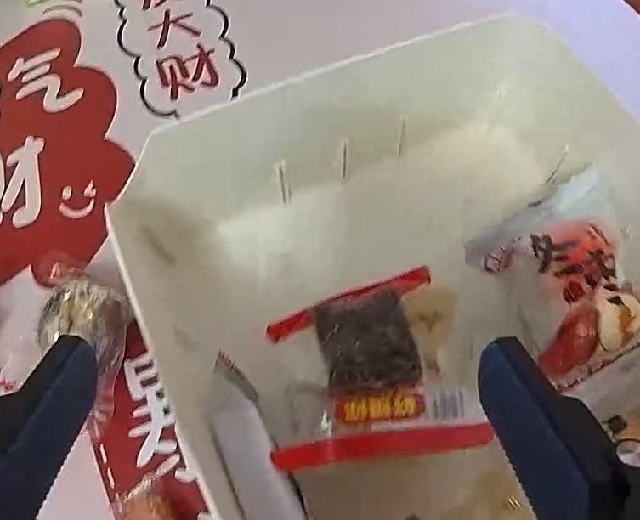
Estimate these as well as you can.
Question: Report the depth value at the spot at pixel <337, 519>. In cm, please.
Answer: roughly 21.2 cm

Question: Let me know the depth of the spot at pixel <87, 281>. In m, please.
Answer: roughly 0.238 m

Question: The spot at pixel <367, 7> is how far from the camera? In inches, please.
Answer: roughly 14.6 in

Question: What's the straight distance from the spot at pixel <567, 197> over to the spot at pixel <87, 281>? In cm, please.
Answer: roughly 23.5 cm

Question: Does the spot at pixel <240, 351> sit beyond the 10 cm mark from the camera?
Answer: yes

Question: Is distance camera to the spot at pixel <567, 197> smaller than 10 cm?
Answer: no

